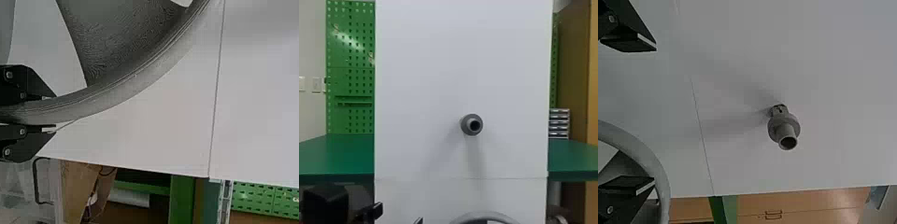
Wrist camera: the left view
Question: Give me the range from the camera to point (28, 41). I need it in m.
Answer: 0.375

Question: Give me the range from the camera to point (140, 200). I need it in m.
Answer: 1.169

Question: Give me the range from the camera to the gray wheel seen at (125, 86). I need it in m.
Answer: 0.111

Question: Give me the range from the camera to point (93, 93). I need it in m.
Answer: 0.109

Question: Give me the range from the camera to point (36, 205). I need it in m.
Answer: 0.793

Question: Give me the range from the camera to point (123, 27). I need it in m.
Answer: 0.134

